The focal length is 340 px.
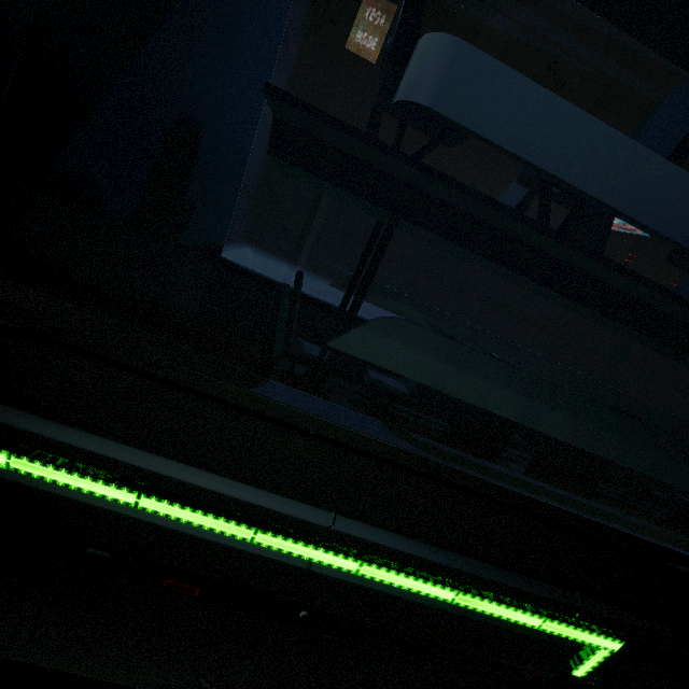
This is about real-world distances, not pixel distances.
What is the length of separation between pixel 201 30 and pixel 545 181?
6.54ft

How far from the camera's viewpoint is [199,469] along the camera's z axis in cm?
141

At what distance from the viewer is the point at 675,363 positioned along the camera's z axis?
1075cm

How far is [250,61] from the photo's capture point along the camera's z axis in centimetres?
256

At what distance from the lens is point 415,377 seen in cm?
154

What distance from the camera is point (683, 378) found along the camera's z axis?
9.14 m

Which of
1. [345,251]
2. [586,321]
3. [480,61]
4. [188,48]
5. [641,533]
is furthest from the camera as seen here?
[345,251]

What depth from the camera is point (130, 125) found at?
62.7 inches

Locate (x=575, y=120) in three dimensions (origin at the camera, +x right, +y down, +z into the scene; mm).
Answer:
(875, -850, 1305)

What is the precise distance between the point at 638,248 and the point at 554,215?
12849 millimetres

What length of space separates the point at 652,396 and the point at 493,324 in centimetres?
1582

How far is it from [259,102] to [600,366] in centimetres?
968

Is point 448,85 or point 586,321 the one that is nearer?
point 448,85

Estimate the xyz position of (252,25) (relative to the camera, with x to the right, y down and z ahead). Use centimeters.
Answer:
(-63, -219, 236)

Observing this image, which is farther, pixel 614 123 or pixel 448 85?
pixel 614 123

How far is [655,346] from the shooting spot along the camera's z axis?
275cm

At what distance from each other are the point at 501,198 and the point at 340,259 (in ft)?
73.9

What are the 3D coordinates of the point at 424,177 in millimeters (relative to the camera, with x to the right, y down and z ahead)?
(401, -838, 1724)

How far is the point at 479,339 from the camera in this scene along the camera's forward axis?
388 cm

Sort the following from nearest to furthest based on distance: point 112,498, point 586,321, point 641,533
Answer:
point 112,498 < point 641,533 < point 586,321

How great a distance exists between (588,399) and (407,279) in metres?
24.7

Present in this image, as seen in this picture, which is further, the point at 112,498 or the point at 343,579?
the point at 343,579

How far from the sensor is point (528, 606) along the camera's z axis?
171 cm
